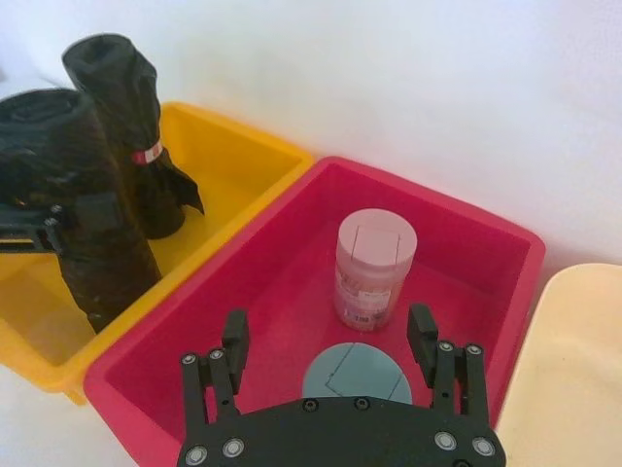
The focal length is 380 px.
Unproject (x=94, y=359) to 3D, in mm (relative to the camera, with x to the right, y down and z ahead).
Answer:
(-110, 64, 191)

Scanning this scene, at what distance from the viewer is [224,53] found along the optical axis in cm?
33.9

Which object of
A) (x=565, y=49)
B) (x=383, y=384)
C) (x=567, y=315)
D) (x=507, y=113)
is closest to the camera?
(x=383, y=384)

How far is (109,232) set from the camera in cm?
22.6

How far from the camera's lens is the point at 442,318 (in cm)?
29.1

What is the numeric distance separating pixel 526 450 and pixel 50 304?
347 millimetres

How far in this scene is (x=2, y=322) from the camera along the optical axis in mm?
206

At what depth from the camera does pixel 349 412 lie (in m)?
0.11

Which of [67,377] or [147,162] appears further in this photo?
[147,162]

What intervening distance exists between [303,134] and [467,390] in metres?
0.26

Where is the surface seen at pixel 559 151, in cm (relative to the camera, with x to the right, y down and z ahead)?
(15.2, -5.1, 23.3)

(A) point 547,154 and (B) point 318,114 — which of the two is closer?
(A) point 547,154

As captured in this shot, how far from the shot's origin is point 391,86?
0.887ft

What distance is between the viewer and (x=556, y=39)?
202 millimetres

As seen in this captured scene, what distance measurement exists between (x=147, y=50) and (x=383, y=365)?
38.6cm

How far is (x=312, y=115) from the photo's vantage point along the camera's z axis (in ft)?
1.06

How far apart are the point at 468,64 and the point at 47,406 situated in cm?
34.3

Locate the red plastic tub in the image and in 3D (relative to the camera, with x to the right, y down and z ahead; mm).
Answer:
[428, 199], at (86, -25, 286)
